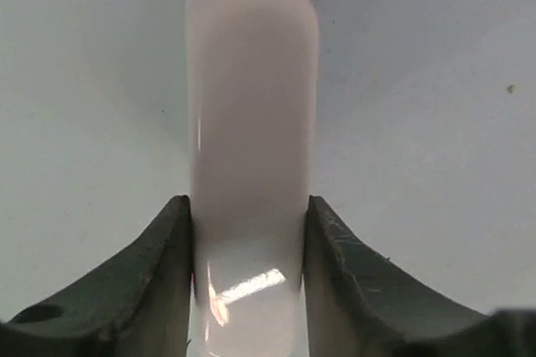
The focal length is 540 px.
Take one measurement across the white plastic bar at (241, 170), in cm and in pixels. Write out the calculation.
Physical span ≈ 2.6 cm
Edge pixels: (192, 170), (308, 170)
Apparent span = 308 - 192 = 116 px
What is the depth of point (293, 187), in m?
0.121
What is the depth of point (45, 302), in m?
0.079
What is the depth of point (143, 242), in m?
0.108
